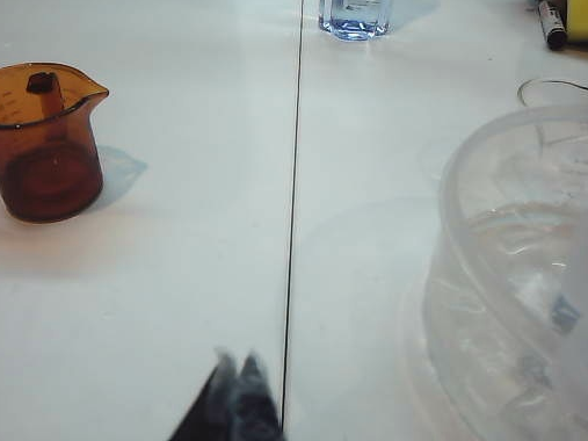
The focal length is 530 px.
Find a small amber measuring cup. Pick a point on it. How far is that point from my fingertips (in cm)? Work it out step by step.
Where the fingertips would meet: pixel (240, 366), depth ≈ 9.6 cm
Small amber measuring cup: pixel (26, 110), depth ≈ 27.0 cm
Forward = object depth - fingertip depth = 27.0 - 9.6 = 17.4 cm
Right of the fingertips ≈ -12.5 cm
Down from the fingertips ≈ -6.3 cm
Total distance = √(forward² + right² + down²) = √(17.4² + (-12.5)² + (-6.3)²) = 22.3 cm
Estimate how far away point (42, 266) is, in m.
0.248
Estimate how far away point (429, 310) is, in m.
0.235
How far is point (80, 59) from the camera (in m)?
0.398
